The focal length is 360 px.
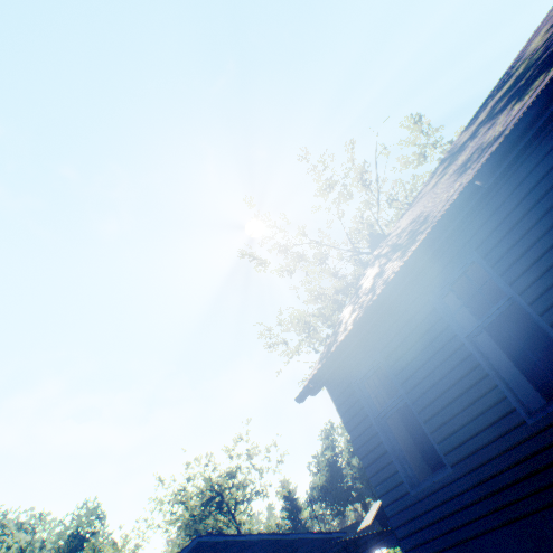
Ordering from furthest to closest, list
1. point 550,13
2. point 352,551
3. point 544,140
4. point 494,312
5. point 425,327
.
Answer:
point 352,551
point 550,13
point 425,327
point 494,312
point 544,140

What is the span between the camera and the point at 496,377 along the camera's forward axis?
15.0 feet

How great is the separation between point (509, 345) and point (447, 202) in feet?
7.40

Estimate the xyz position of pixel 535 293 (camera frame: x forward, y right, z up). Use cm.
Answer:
(415, 321, -21)

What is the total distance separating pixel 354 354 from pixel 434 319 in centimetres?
201

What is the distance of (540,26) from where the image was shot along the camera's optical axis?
26.7 ft

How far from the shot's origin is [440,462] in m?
5.78

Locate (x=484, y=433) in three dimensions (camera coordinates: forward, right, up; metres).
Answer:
(4.75, 2.87, -2.15)

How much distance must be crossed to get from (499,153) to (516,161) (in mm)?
396

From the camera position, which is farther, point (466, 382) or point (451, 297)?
point (451, 297)

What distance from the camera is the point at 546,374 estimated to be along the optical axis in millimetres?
4432

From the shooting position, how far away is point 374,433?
6.52 metres

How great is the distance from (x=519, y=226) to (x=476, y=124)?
16.5 ft

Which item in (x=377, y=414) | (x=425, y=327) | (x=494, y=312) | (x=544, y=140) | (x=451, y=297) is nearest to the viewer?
(x=544, y=140)

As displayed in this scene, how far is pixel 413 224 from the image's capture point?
7474mm

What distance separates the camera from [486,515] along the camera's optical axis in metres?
4.74

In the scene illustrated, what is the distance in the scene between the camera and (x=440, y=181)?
7.66 metres

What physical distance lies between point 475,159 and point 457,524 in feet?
17.8

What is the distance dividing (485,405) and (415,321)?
153cm

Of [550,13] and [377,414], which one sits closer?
[377,414]

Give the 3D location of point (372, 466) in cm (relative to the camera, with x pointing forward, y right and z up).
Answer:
(657, 179, -347)

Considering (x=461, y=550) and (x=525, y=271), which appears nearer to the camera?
(x=525, y=271)

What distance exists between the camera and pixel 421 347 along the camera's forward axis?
5607mm
